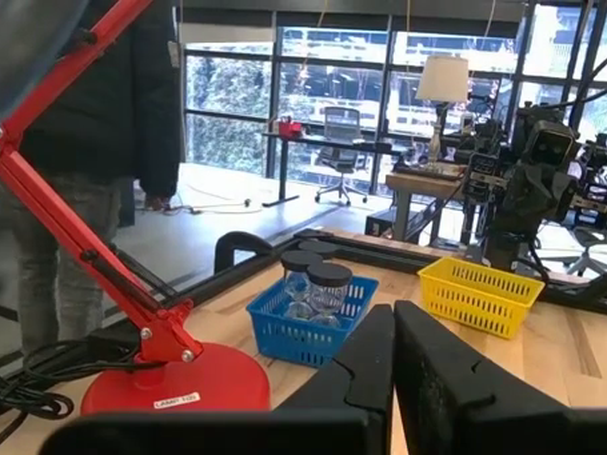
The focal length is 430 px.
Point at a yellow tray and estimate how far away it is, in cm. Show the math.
Location: (482, 298)
Edge pixels: (422, 282), (527, 310)
Apparent span = sqrt((527 - 422)**2 + (310 - 282)**2) = 109 px
Actual span ~ 14.0 cm
Depth = focal length * actual span / apparent span = 430 * 14.0 / 109 = 55.2 cm
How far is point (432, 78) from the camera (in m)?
2.051
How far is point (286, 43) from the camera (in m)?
4.530
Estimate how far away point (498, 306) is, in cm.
55.0
